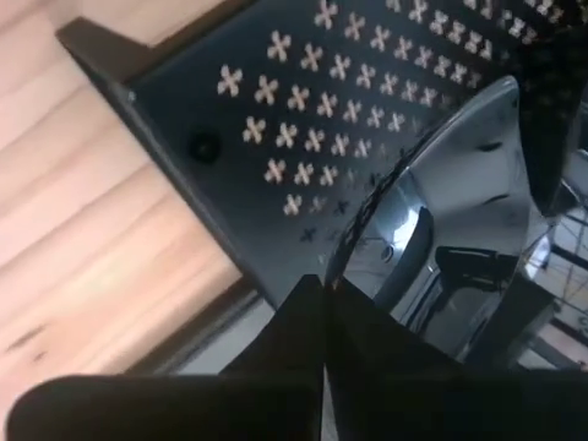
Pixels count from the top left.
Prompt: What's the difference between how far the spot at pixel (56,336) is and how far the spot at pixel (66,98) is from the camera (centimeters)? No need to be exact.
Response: 6 cm

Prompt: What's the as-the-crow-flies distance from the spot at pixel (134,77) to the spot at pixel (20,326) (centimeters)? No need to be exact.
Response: 23 cm

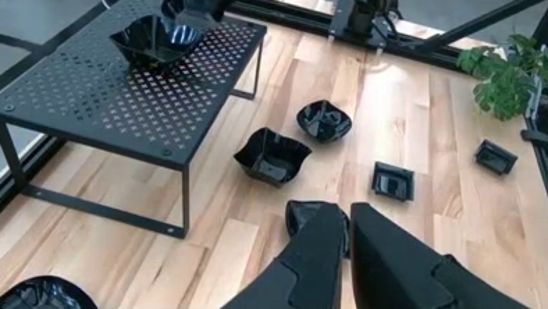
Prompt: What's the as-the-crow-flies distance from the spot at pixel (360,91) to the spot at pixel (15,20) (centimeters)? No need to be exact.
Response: 216 cm

